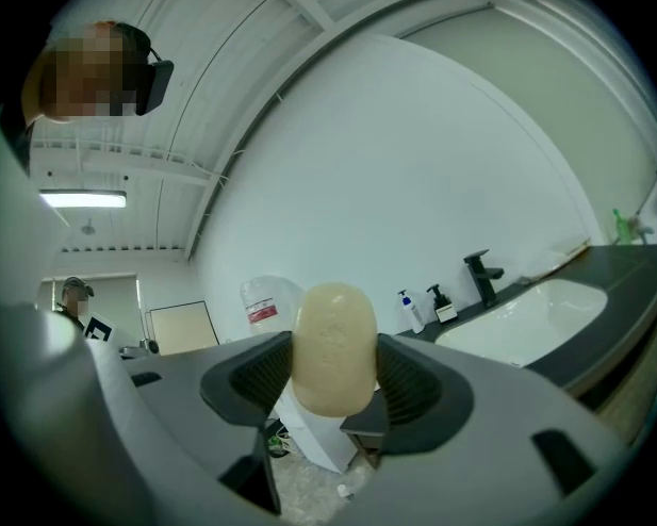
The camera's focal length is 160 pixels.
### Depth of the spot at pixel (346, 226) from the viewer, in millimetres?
756 millimetres

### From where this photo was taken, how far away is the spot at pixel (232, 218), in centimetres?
143.8 centimetres

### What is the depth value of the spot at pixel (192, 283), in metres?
2.190 metres

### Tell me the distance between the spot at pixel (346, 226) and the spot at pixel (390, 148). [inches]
16.5 inches

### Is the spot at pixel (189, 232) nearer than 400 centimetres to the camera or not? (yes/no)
yes

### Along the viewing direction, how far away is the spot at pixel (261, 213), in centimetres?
114.7 centimetres

